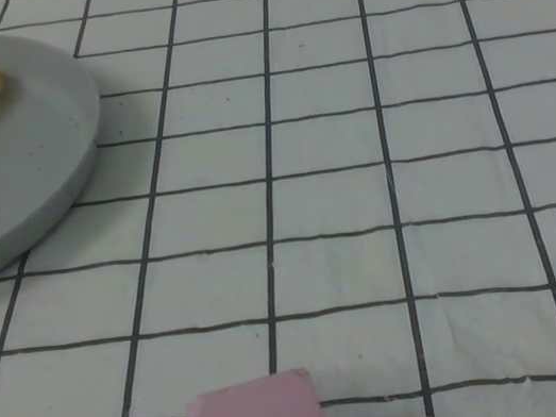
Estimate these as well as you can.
Query: What's the distance from my viewpoint to point column 323, row 294? [cm]
Result: approx. 33.6 cm
Query: I need the depth offset of point column 383, row 150 relative to point column 198, row 300, please. [cm]
Result: approx. 5.1 cm
Query: Guess how far point column 486, row 206 is from the lens. [cm]
Result: approx. 35.8 cm
Query: In this picture, how far from the camera is point column 22, row 297? [cm]
Result: approx. 35.9 cm
Query: Estimate how far point column 408, row 137 lies from point column 383, row 150 in the physical scene. [cm]
Result: approx. 1.3 cm
Query: Please report the distance between the lens and point column 86, row 230. [cm]
Result: approx. 38.4 cm
Query: Distance of point column 408, row 137 from camera < 17 cm? Answer yes or no.
Result: no
Query: Work out how far point column 323, row 294 is from point column 198, row 300. [cm]
Result: approx. 4.5 cm
